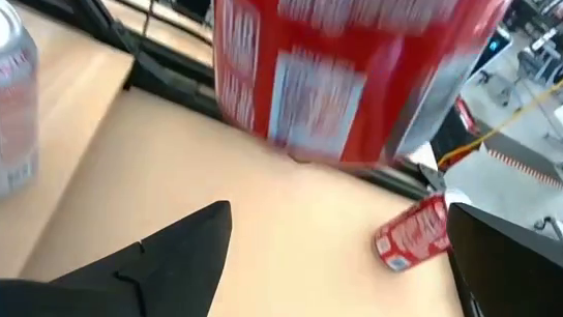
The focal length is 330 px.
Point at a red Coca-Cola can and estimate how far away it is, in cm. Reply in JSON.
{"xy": [412, 240], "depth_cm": 39.7}
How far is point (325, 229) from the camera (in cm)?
41.3
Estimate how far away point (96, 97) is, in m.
0.296
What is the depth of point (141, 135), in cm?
34.9
